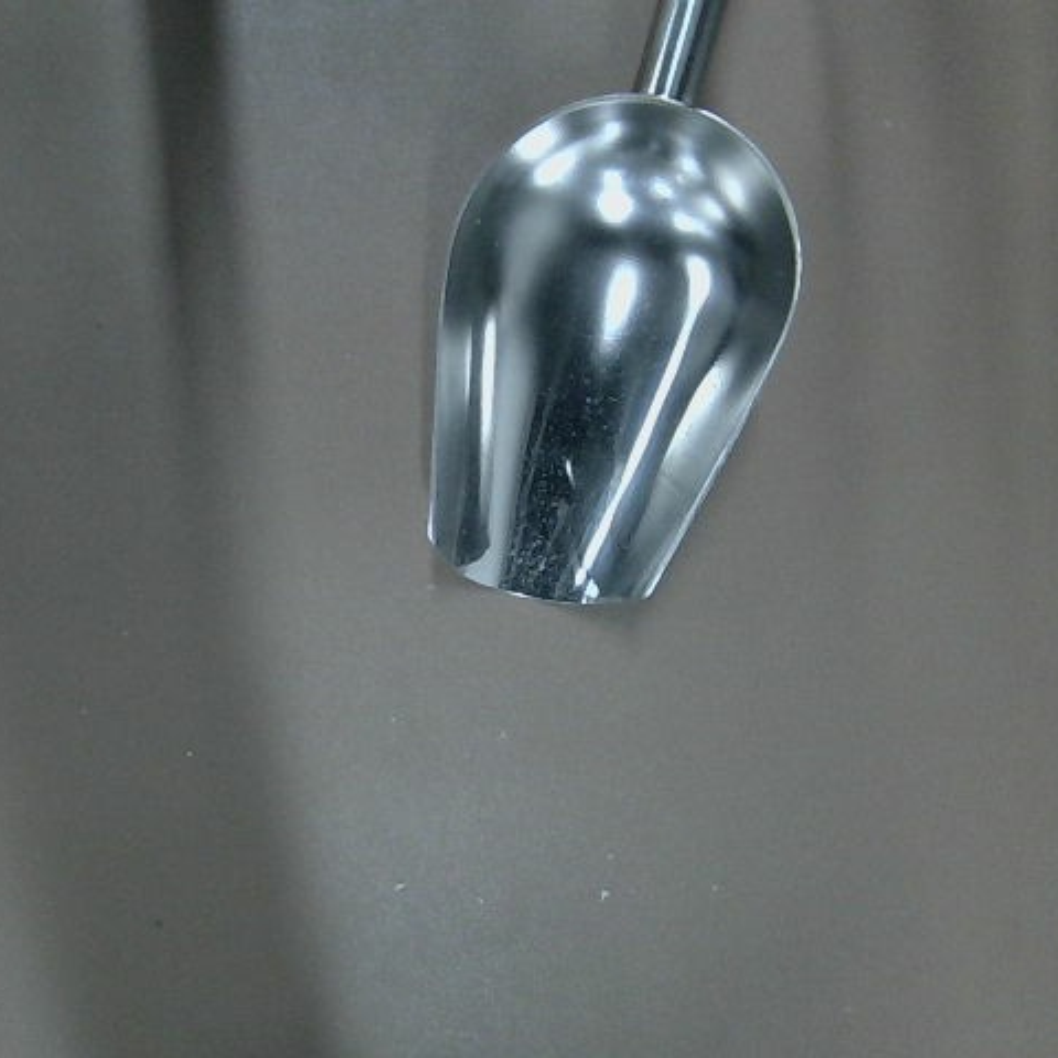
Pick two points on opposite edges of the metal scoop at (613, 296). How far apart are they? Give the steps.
Actual size: about 10.0 cm
Edges: (446, 269), (787, 326)
Size in the image = sqrt((787 - 446)^2 + (326 - 269)^2) = 346 px
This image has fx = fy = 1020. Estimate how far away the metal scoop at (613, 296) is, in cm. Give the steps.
Depth = focal length * actual size / size in the image = 1020 * 10.0 / 346 = 29.5 cm
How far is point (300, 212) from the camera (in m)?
0.314
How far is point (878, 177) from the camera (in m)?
0.316
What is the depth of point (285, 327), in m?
0.317
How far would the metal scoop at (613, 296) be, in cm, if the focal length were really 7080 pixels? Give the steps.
Depth = focal length * actual size / size in the image = 7080 * 10.0 / 346 = 204.6 cm
